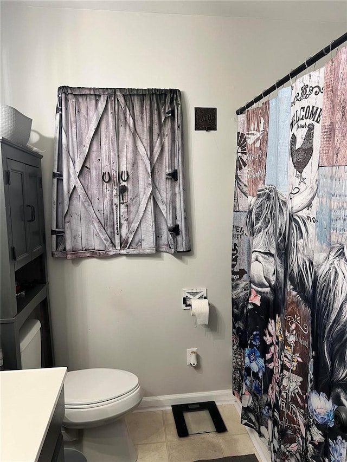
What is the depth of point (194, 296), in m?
2.316
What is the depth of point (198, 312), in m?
2.232
